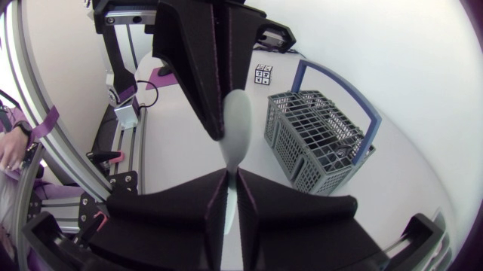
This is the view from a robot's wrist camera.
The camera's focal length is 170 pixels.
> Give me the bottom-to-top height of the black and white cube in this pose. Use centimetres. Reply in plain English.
In this pose, the height of the black and white cube is 6.3 cm.
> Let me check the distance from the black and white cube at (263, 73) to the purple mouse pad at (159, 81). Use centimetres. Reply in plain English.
The estimated distance from the purple mouse pad at (159, 81) to the black and white cube at (263, 73) is 44.8 cm.
